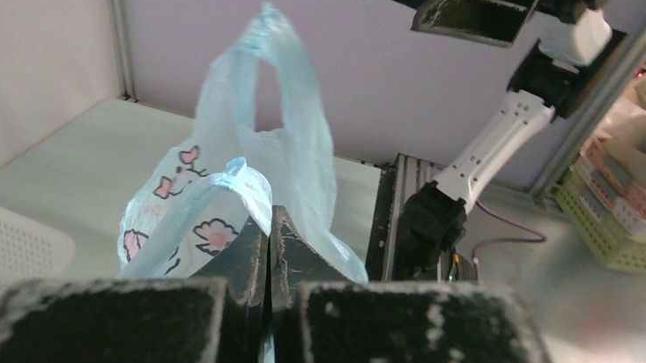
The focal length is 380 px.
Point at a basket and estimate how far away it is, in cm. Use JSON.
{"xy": [619, 248], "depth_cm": 64.3}
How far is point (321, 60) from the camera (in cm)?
83.1
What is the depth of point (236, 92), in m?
0.298
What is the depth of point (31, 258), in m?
0.511
